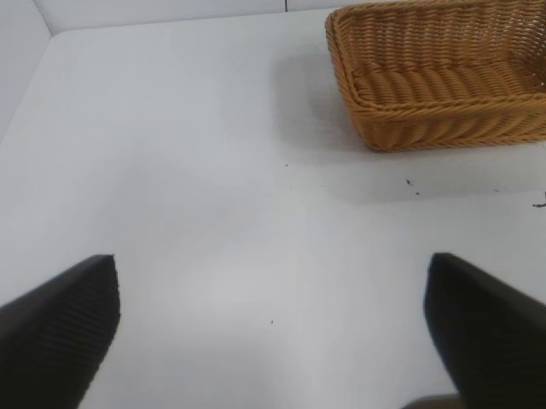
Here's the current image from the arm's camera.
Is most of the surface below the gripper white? Yes, most of the surface is white.
Depth estimate for point column 127, row 189, please. 424 millimeters.
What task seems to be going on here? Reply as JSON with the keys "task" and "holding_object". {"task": "unclear, the gripper is open and no object is being moved", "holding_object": false}
The basket at pixel column 444, row 112 is how far from the camera? 367 millimeters.
I wonder if point column 370, row 132 is further away from the camera than point column 345, row 303. Yes.
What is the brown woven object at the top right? It is a wicker basket.
Is point column 416, row 19 or is point column 406, row 307 the farther one from the camera? Point column 416, row 19.
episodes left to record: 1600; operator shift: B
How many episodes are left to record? 1600 episodes
